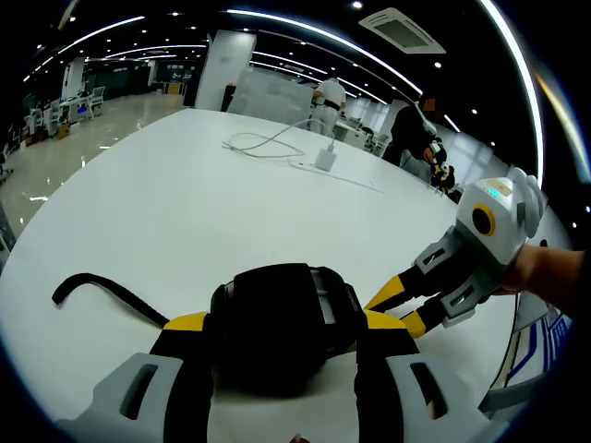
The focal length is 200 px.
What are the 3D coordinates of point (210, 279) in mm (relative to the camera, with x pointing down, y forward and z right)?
(49, 163, -74)

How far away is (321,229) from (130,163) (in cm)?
36.8

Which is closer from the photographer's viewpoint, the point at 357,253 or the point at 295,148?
the point at 357,253

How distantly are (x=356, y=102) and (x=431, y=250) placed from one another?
693.0 cm

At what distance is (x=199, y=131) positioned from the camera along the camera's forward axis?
48.8cm

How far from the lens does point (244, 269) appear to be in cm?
18.5

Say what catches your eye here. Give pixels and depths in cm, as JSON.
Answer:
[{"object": "tape measure", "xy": [278, 297], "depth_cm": 8.2}]

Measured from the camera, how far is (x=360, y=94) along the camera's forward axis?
515.2 cm

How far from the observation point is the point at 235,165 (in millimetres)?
363

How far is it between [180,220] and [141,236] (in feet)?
0.175

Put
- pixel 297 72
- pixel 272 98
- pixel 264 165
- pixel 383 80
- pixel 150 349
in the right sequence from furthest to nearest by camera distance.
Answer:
pixel 297 72
pixel 383 80
pixel 272 98
pixel 264 165
pixel 150 349

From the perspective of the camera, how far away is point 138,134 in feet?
1.232

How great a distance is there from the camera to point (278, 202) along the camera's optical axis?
0.302 meters

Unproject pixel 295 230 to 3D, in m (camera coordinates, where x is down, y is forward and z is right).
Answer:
(0.007, 0.262, 0.007)

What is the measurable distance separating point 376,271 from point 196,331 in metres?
0.235

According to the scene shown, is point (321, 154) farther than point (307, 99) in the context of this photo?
No

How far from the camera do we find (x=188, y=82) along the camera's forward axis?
3424 millimetres

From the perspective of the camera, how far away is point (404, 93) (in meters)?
3.753
